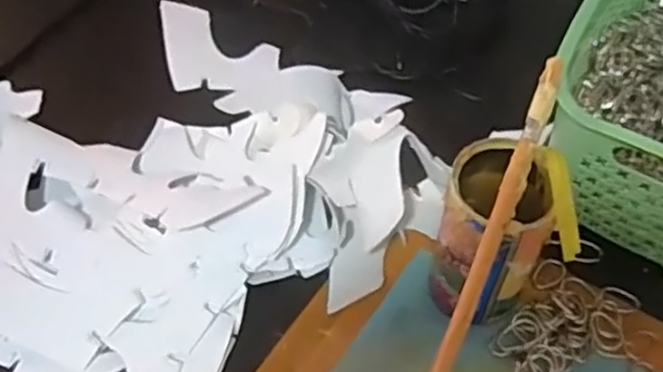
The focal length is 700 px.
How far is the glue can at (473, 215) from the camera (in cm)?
43.5
